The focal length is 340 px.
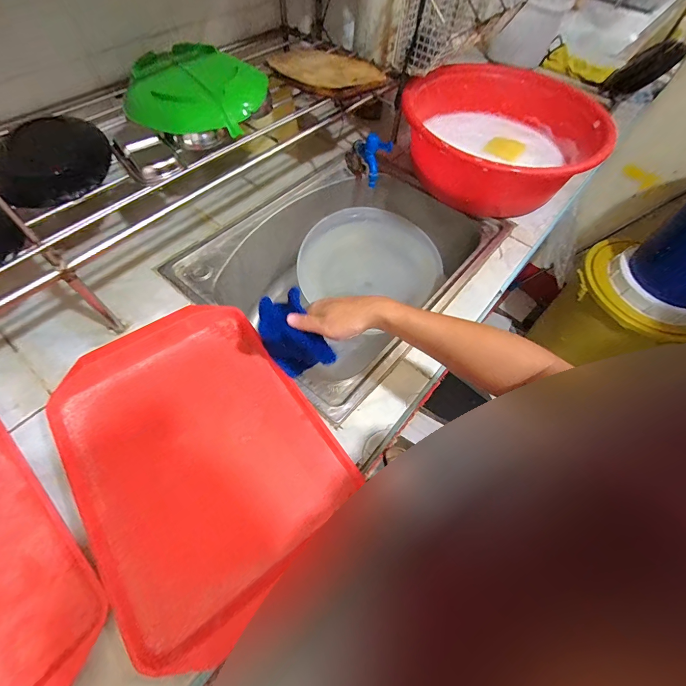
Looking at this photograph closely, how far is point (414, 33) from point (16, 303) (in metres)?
0.867

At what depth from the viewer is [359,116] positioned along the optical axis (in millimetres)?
930

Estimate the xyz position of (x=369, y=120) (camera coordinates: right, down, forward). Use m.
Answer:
(0.072, -0.600, 0.919)

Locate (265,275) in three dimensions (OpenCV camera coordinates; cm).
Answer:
(-18.1, -15.8, 80.0)

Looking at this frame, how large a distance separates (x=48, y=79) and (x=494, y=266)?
0.955 metres

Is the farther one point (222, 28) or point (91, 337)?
point (222, 28)

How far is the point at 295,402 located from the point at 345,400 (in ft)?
0.248

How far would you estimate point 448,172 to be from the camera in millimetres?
690

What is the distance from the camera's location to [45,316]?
0.572 metres

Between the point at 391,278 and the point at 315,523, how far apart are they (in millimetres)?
613

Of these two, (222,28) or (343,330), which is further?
(222,28)

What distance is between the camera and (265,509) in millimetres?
443

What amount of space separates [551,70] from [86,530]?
1.723 metres

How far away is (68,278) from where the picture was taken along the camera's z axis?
454 millimetres

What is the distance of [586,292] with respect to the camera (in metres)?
1.182

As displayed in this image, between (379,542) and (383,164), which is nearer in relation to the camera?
(379,542)

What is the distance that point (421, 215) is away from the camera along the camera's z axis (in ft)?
2.774

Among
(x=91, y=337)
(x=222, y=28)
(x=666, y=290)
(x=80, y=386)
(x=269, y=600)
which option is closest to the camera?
(x=269, y=600)

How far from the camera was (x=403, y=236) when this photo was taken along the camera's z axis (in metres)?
0.867

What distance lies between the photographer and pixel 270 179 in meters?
0.792

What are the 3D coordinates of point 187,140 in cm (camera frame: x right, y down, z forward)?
(-26.7, -34.8, 58.9)

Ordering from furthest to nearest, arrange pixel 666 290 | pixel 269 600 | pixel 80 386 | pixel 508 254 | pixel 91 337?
pixel 666 290
pixel 508 254
pixel 91 337
pixel 80 386
pixel 269 600

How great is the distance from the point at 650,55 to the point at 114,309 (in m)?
1.639
